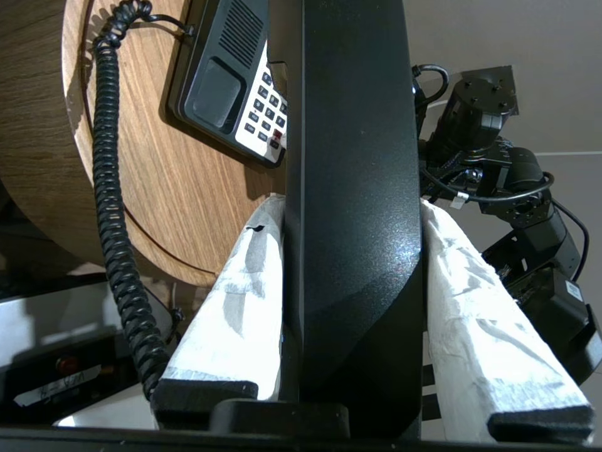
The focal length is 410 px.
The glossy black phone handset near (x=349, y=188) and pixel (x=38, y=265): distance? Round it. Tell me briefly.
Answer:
The distance from the glossy black phone handset near (x=349, y=188) to pixel (x=38, y=265) is 38 inches.
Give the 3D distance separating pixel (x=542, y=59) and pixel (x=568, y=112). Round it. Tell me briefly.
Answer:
As the crow flies, pixel (x=542, y=59) to pixel (x=568, y=112) is 6 inches.
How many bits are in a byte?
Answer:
Eight bits
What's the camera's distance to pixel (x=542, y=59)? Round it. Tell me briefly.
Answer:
The depth of pixel (x=542, y=59) is 27 inches.
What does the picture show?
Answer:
A gripper with white-wrapped fingers is around a long black object, with a desk phone on a round wooden table nearby.
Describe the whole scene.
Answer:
Two white-wrapped gripper fingers sit on either side of a long black object in the middle of the view. To the left, a corded phone with a keypad rests on a round wooden tabletop, and a black coiled cord runs down the side. On the right, a black robot arm with cables stands out against a plain grey surface.
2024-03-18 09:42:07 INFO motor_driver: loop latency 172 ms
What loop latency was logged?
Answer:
The logged loop latency was 172 ms.
